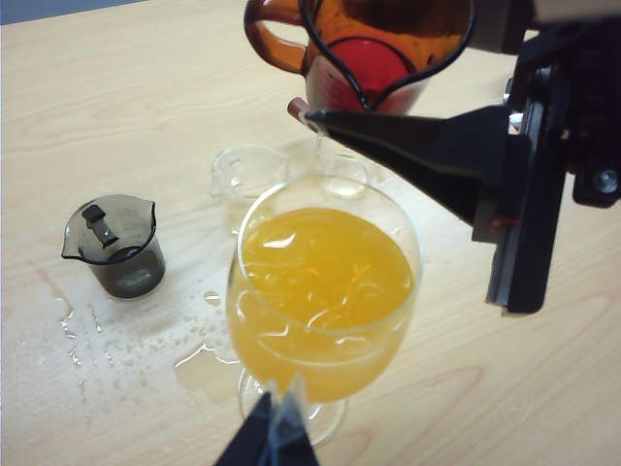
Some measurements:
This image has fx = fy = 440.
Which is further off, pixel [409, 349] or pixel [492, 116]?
Pixel [409, 349].

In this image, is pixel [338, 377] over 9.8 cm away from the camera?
Yep.

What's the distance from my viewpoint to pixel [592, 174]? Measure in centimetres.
About 13.9 cm.

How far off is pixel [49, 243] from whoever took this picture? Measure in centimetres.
About 36.2 cm.

